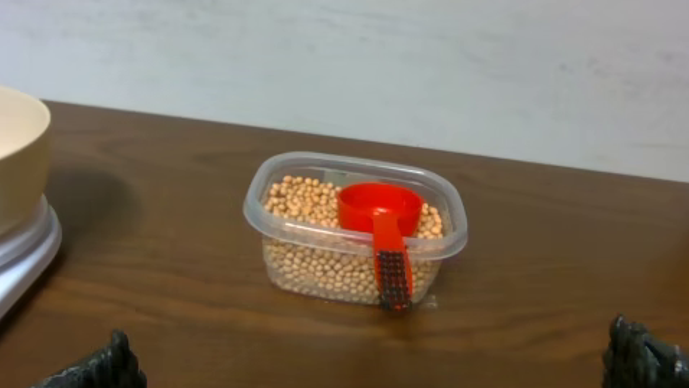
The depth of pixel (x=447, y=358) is 31.2 cm.
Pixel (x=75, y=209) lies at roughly 41.3 cm from the camera.
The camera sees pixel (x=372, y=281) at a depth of 33.0 cm.
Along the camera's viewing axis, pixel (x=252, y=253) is 38.8 cm out.
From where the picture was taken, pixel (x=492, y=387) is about 29.6 cm away.
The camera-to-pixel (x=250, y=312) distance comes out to 33.0 cm.
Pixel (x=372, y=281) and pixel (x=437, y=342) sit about 6.3 cm from each other.
